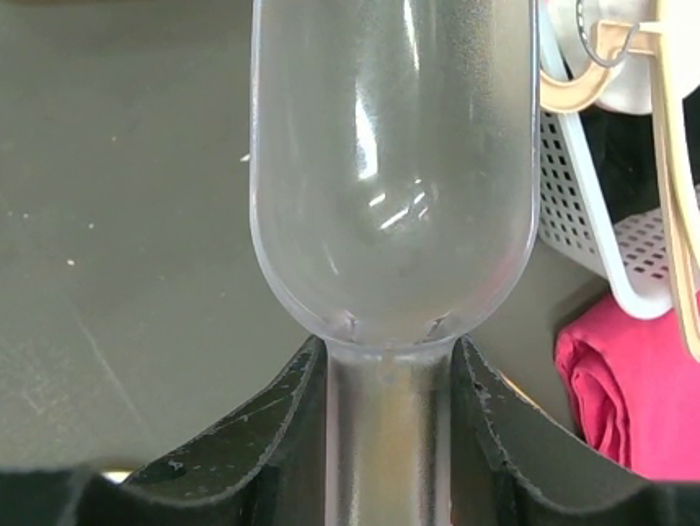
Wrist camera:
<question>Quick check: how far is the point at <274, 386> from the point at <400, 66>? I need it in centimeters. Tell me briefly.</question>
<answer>The point at <400, 66> lies at a distance from the point at <274, 386> of about 6.4 cm.</answer>
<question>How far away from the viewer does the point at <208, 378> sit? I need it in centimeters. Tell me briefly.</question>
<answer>The point at <208, 378> is at a depth of 37.2 cm.</answer>
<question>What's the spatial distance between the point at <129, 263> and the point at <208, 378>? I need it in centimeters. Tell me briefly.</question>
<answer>The real-world distance between the point at <129, 263> and the point at <208, 378> is approximately 7.8 cm.</answer>
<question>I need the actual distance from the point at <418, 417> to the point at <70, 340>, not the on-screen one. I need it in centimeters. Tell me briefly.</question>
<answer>From the point at <418, 417> to the point at <70, 340> it is 26.6 cm.</answer>
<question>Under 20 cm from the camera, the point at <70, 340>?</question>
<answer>no</answer>
